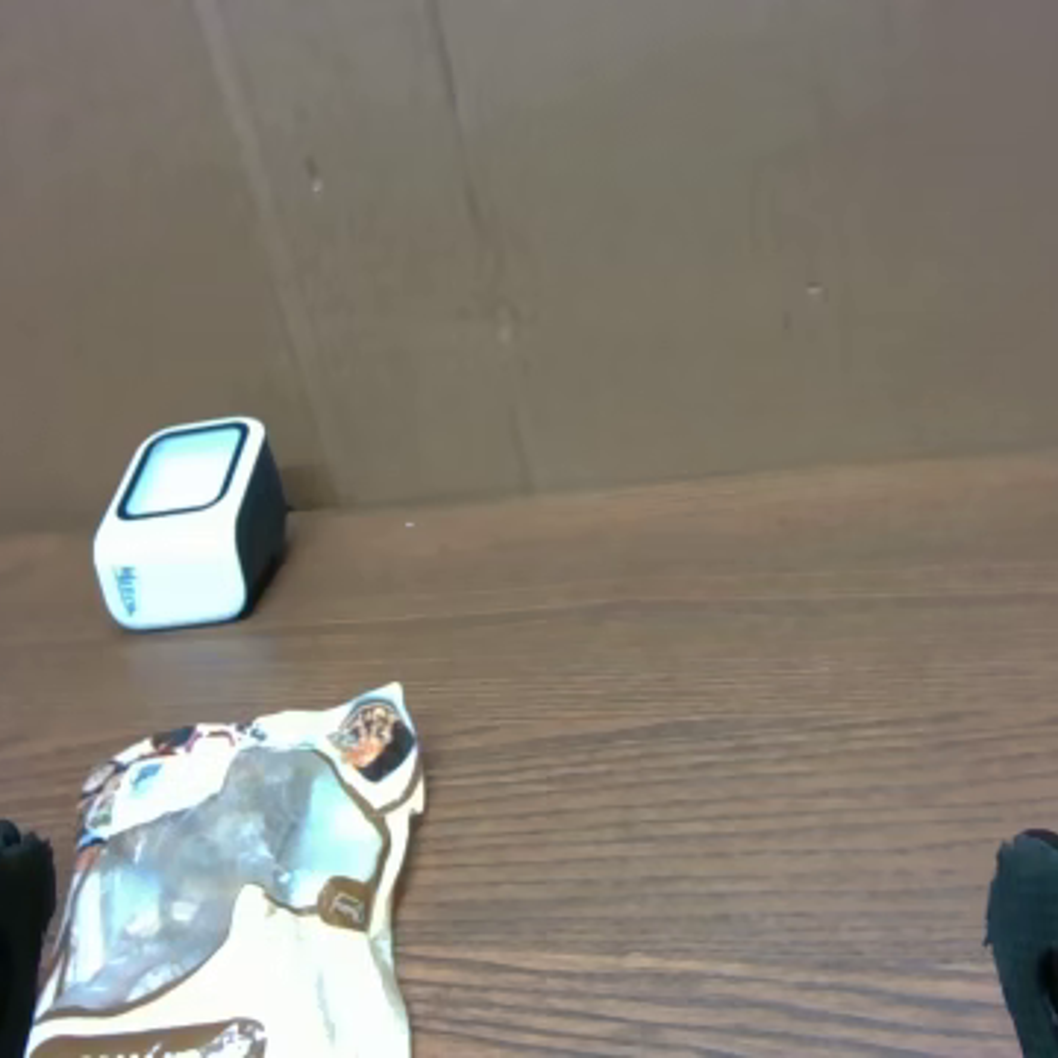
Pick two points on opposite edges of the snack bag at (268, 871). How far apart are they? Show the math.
True size: about 12.6 cm
Edge pixels: (74, 871), (398, 871)
Apparent size = 398 - 74 = 324 px
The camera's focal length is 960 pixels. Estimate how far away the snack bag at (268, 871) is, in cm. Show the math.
Distance from the camera = focal length * true size / apparent size = 960 * 12.6 / 324 = 37.3 cm
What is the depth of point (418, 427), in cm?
66.2
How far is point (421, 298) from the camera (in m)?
0.619
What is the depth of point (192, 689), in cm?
50.2
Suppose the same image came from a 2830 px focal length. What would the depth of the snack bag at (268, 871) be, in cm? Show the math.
Distance from the camera = focal length * true size / apparent size = 2830 * 12.6 / 324 = 110.1 cm
